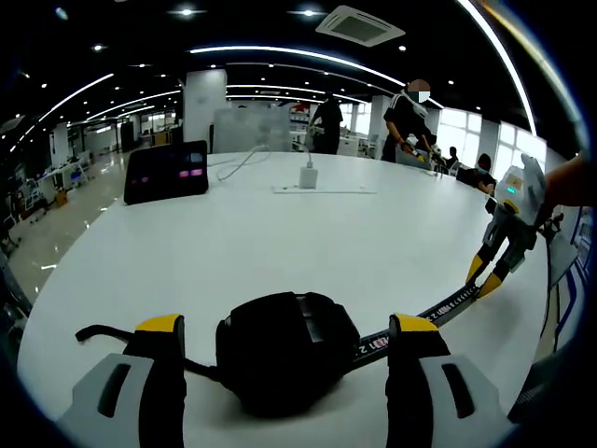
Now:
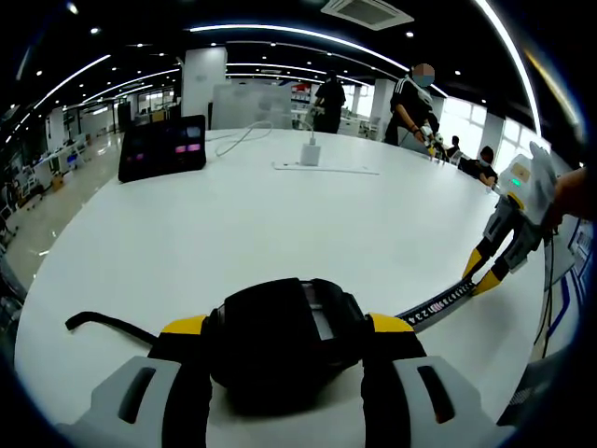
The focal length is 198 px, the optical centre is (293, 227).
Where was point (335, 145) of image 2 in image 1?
[332, 167]
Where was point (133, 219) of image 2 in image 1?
[140, 240]
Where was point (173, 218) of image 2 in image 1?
[178, 240]
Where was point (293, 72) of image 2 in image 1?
[291, 92]
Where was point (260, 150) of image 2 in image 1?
[261, 174]
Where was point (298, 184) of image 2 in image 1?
[296, 206]
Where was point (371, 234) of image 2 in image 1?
[367, 252]
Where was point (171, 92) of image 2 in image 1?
[172, 114]
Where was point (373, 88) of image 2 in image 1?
[370, 105]
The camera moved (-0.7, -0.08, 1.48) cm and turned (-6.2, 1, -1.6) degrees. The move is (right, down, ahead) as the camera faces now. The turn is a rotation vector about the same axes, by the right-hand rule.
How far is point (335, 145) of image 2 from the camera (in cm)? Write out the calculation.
Match in image 1: (332, 167)
Lens distortion: too large to triangulate
Depth ≈ 76.3 cm
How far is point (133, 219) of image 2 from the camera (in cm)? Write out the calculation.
Match in image 1: (140, 240)
Lens distortion: too large to triangulate
Depth ≈ 23.1 cm
